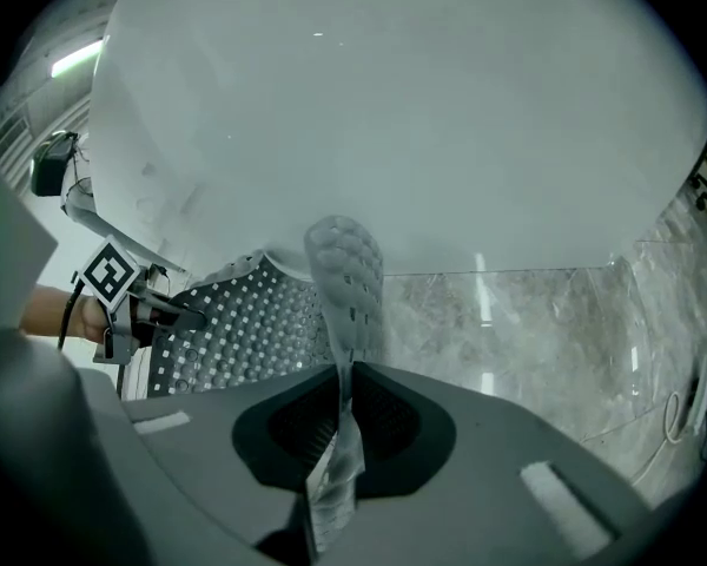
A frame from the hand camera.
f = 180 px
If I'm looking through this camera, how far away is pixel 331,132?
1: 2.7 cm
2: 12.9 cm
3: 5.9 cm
2
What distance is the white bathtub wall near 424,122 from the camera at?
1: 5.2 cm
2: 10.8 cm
2
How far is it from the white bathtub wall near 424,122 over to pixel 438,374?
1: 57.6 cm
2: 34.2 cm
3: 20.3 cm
2
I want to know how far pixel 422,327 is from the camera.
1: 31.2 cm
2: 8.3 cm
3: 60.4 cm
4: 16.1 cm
1
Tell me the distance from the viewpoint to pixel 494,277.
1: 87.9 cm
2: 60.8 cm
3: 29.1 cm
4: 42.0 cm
3
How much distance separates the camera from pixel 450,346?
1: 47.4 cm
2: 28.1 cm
2
